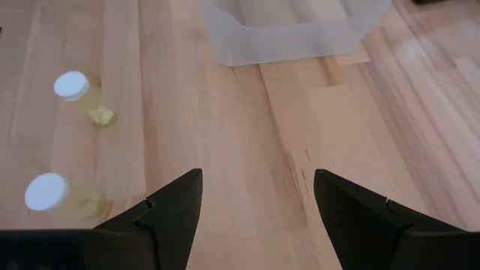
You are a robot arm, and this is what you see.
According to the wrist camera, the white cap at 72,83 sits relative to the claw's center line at 2.6 centimeters up.
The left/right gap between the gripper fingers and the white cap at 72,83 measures 15.4 centimeters to the left.
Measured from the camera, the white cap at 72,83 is 20.8 centimeters away.
